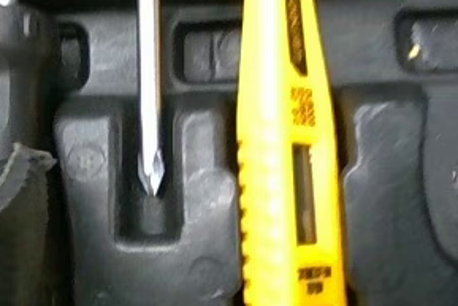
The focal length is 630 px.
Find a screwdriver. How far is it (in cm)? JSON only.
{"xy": [290, 213], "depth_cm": 10.4}
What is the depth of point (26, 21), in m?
0.115
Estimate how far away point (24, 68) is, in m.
0.114
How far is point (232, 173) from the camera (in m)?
0.113
